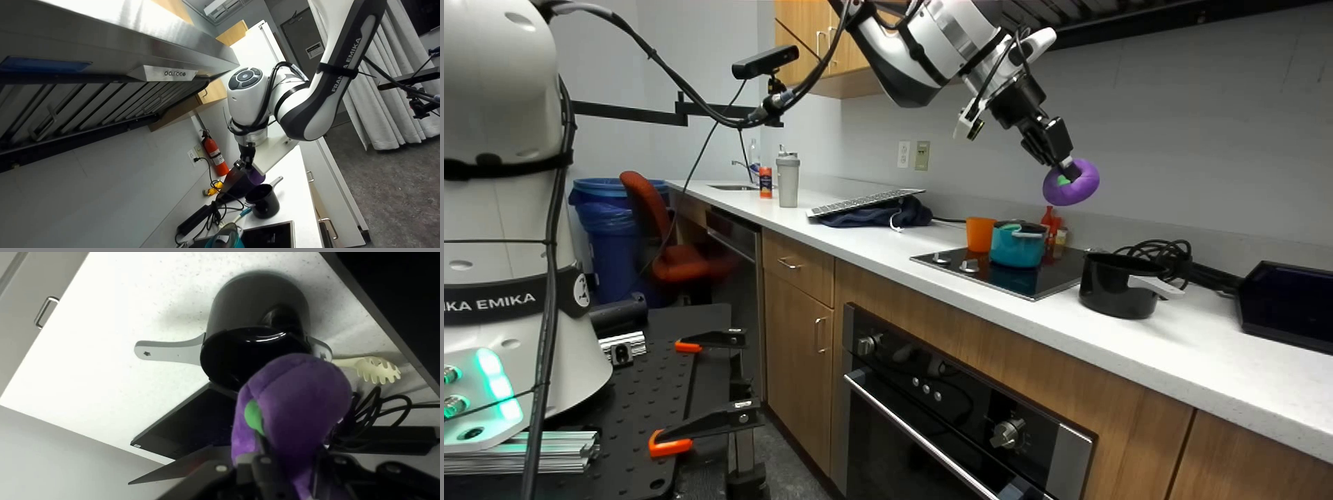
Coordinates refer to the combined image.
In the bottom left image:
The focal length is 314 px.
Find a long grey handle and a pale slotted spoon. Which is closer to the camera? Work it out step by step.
Long grey handle: at (168, 352), depth: about 32.7 cm
Pale slotted spoon: at (378, 369), depth: about 40.6 cm
Comparison: 32.7 < 40.6
Closer: long grey handle
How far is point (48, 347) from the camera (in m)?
0.464
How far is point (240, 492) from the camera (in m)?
0.120
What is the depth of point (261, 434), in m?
0.152
